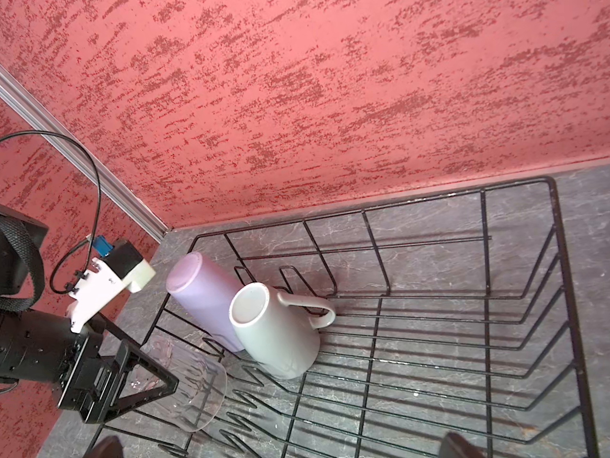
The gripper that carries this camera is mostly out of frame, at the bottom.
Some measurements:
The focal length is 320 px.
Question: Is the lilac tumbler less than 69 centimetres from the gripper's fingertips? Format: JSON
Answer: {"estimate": true}

